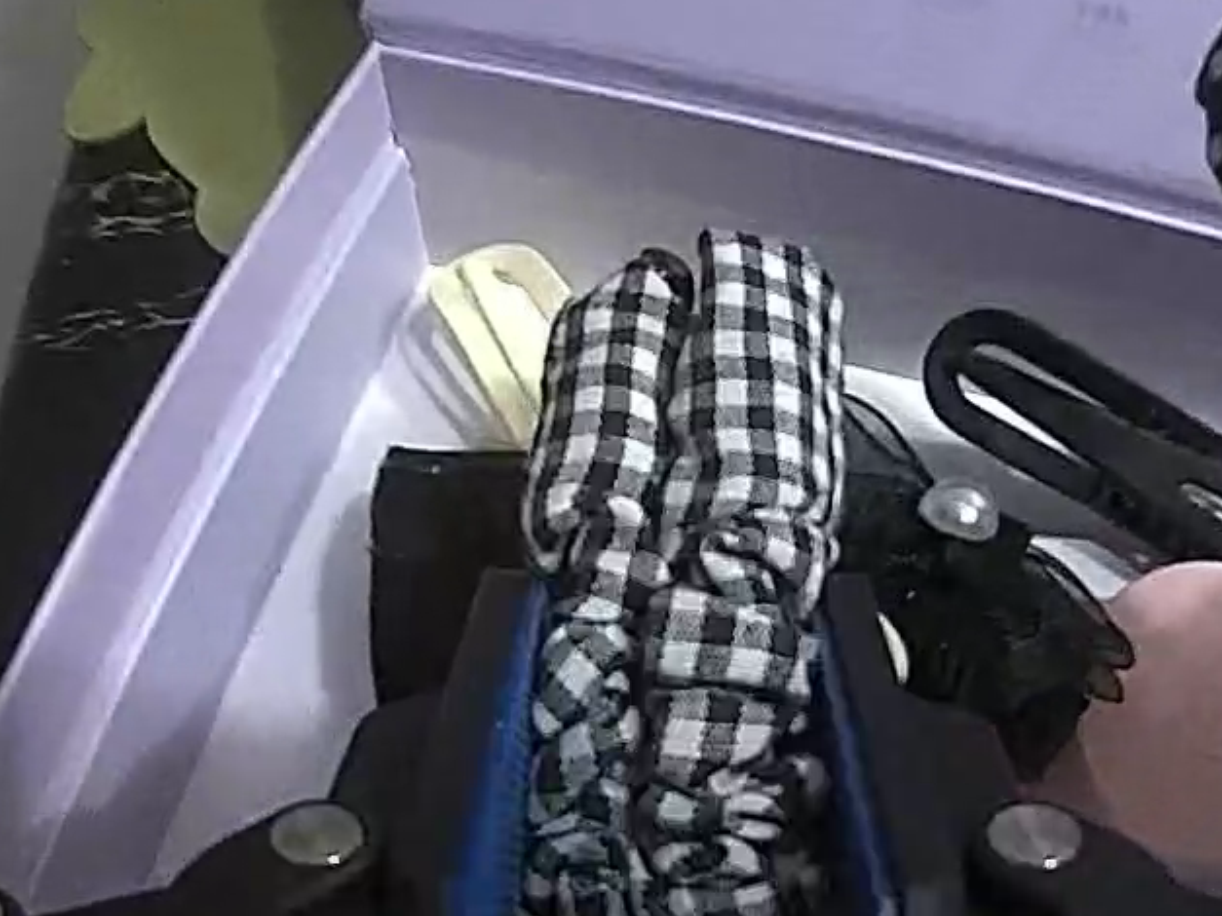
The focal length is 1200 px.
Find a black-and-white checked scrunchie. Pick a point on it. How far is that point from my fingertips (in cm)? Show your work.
Where the fingertips would meet: at (674, 597), depth ≈ 13.1 cm
Black-and-white checked scrunchie: at (688, 457), depth ≈ 12.1 cm
Forward = object depth - fingertip depth = 12.1 - 13.1 = -1.0 cm
Right of the fingertips ≈ 0.2 cm
Down from the fingertips ≈ -1.7 cm
Total distance = √(forward² + right² + down²) = √((-1.0)² + 0.2² + (-1.7)²) = 2.0 cm
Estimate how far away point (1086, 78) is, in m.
0.168
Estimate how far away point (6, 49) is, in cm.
38.0
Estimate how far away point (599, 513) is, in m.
0.115
